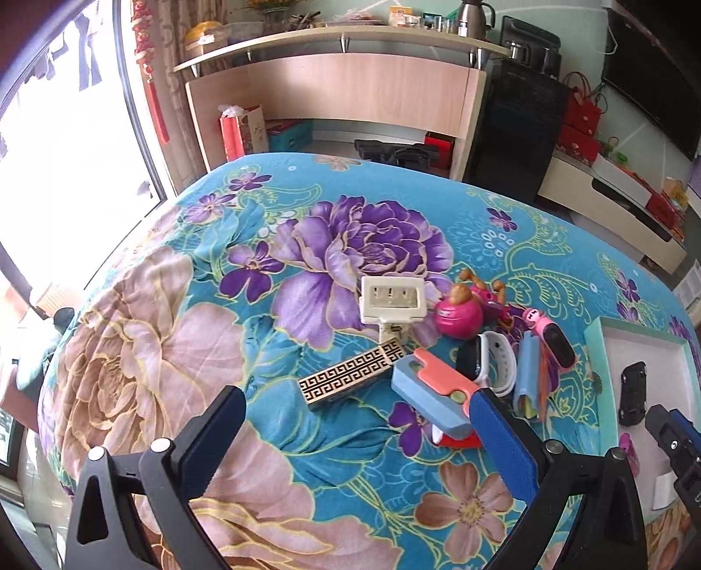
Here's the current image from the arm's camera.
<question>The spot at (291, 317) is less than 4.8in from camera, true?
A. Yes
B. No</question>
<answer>B</answer>
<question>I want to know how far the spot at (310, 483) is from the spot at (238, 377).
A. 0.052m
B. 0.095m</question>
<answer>B</answer>
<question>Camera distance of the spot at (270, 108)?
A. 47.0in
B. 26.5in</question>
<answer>A</answer>
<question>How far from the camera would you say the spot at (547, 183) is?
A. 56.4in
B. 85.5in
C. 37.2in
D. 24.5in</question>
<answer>C</answer>
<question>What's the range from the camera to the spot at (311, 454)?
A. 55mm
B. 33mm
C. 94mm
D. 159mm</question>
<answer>D</answer>
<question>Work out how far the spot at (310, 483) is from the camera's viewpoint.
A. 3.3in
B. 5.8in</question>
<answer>B</answer>
